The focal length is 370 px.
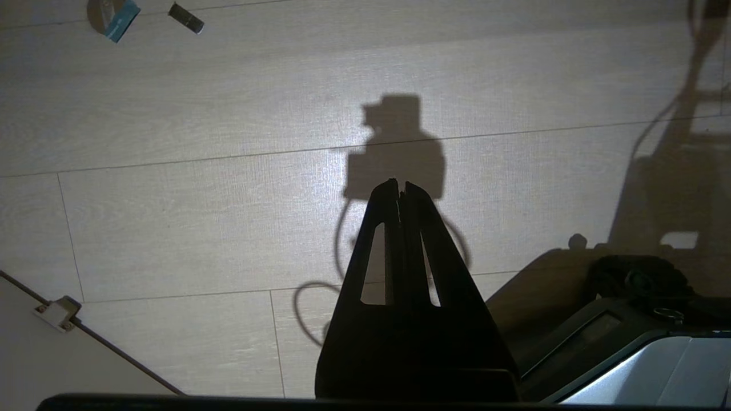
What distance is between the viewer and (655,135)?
51.0 centimetres

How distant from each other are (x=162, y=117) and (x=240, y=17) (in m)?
0.177

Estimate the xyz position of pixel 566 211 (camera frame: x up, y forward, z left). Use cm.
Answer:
(-0.1, 52.9, -28.7)

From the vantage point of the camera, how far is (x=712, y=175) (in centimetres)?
51.8

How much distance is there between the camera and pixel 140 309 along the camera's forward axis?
1.869 feet

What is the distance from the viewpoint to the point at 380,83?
19.93 inches

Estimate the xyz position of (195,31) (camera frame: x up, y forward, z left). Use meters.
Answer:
(0.243, 0.499, 0.231)

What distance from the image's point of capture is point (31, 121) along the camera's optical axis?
20.70 inches

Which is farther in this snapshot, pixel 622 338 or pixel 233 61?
pixel 233 61

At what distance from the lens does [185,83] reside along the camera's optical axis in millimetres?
511

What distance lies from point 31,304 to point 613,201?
2.923ft

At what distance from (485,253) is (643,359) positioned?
256 mm

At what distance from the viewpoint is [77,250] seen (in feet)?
1.829

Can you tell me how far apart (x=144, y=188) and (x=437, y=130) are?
0.429 m

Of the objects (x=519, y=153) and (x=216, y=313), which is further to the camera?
(x=216, y=313)

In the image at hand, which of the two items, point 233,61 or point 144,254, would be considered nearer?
point 233,61

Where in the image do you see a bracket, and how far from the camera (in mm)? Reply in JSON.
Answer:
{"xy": [57, 313], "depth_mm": 574}

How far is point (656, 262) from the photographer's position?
18.05 inches
